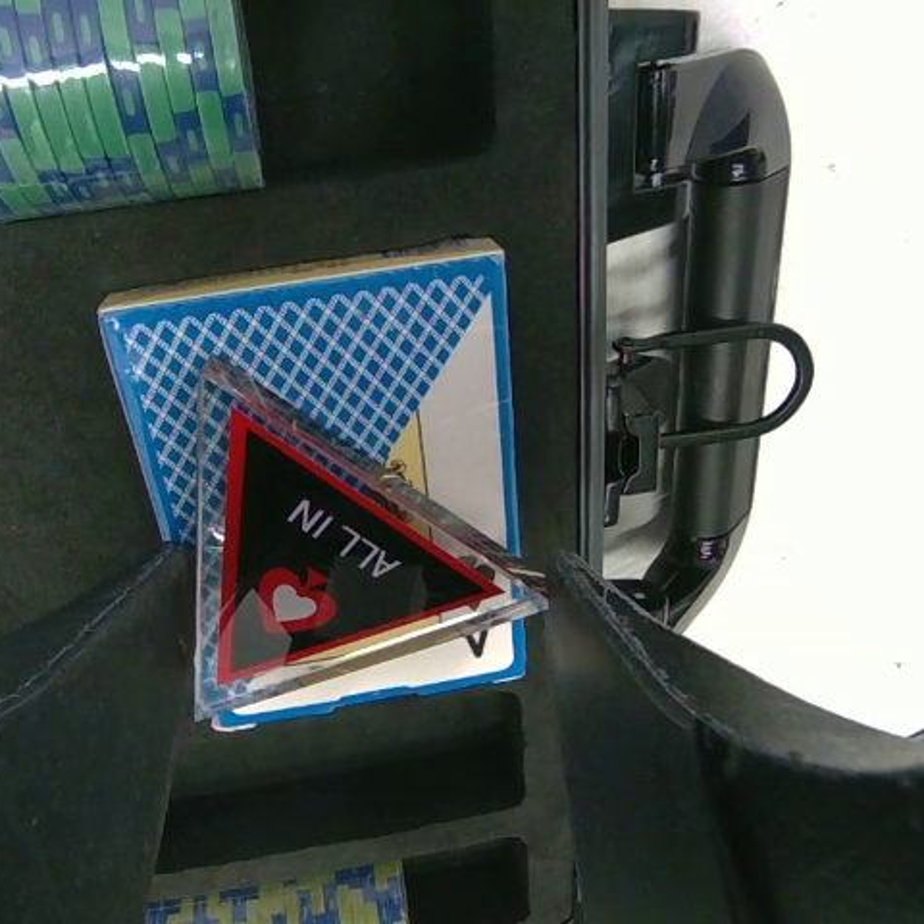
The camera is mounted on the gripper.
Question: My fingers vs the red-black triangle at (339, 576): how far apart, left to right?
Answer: Left by 0.5 cm

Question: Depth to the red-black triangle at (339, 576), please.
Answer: 14.8 cm

